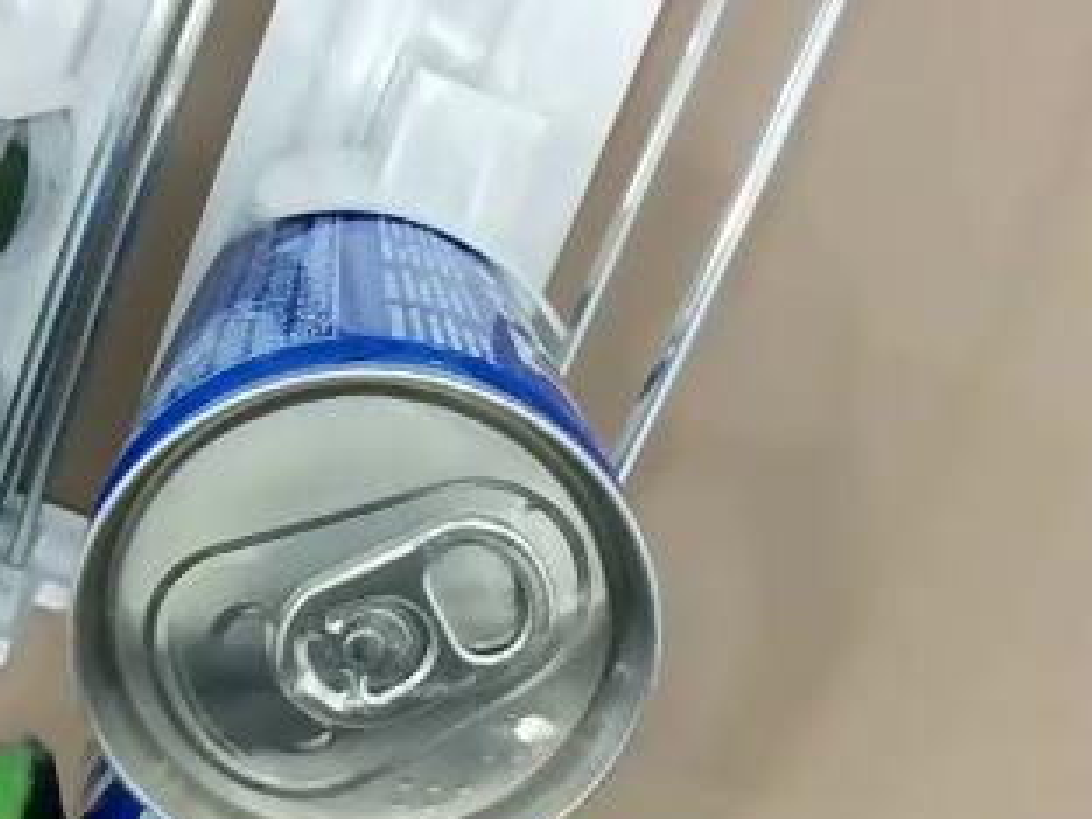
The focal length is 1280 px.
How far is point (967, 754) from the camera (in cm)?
28.5
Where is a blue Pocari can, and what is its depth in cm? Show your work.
Pixel: (369, 614)
Edge pixels: (125, 455), (649, 680)
Span in pixels = √((649 - 125)² + (680 - 455)²) = 570 px
Physical span ≈ 4.8 cm
Distance = focal length × physical span / span in pixels = 1280 × 4.8 / 570 = 10.8 cm
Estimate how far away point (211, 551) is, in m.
0.10
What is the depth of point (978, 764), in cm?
28.7
